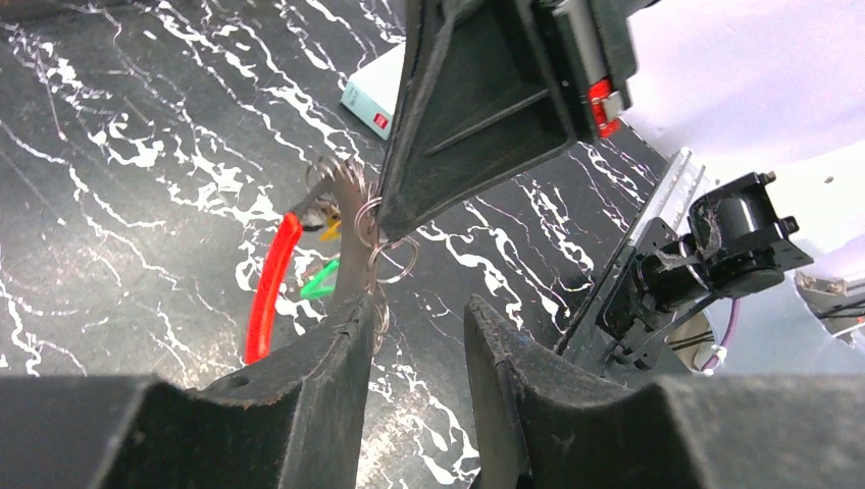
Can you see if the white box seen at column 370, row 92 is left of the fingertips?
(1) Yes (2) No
(1) Yes
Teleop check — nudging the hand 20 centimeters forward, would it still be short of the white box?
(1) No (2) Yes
(2) Yes
